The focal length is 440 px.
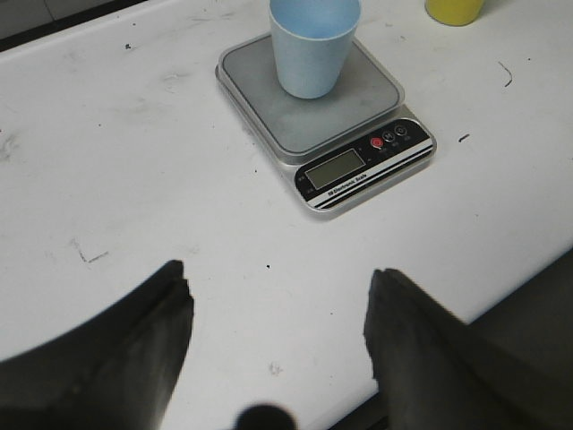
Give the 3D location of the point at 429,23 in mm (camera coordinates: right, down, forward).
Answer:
(169, -204, 526)

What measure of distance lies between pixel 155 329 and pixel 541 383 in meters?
0.070

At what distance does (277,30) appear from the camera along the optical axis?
1.148 feet

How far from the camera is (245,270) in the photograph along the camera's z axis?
0.371m

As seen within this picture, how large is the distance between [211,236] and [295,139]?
0.114m

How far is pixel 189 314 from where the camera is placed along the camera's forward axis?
115 millimetres

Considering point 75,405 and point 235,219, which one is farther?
point 235,219

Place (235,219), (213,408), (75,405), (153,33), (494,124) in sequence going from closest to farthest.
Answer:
(75,405), (213,408), (235,219), (494,124), (153,33)

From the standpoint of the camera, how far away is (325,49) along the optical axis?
0.350m

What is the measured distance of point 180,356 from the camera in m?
0.110

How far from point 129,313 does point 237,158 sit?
1.130 feet

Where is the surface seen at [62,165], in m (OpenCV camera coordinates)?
(-0.211, -0.028, 0.415)

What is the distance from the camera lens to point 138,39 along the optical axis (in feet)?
1.629

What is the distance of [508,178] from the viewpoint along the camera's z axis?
425 mm

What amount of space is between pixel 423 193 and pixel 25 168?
372mm

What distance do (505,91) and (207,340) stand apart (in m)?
0.397

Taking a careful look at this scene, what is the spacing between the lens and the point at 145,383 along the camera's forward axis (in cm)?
8.8

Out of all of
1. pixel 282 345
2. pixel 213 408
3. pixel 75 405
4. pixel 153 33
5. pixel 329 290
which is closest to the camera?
pixel 75 405

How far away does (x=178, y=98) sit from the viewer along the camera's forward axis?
1.506ft

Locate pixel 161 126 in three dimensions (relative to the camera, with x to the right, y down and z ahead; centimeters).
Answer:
(-12.6, -6.8, 44.1)

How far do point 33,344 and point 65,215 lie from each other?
0.359 ft

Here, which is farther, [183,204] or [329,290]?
[183,204]

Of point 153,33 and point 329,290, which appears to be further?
point 153,33
